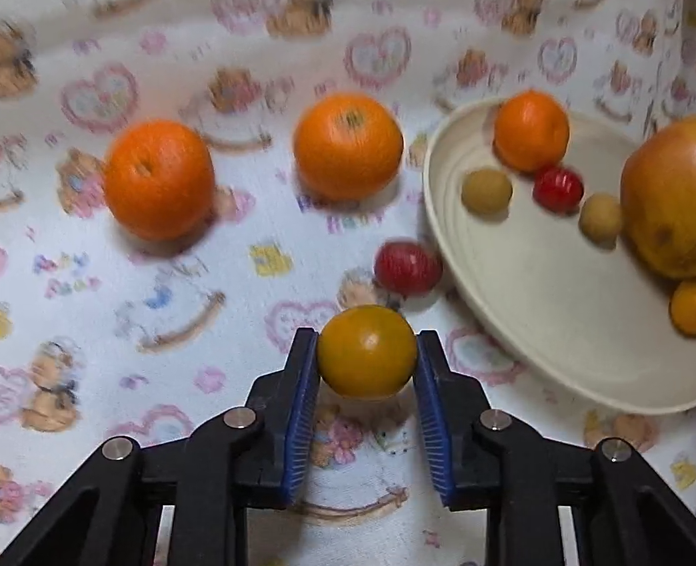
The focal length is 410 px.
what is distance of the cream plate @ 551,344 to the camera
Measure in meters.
0.155 m
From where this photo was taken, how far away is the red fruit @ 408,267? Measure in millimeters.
150 mm
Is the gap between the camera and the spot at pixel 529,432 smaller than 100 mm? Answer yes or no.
yes
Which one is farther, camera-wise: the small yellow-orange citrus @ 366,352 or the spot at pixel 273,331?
the spot at pixel 273,331
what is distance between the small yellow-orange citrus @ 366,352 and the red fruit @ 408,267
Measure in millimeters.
53 mm
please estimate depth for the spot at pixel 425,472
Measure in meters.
0.128 m
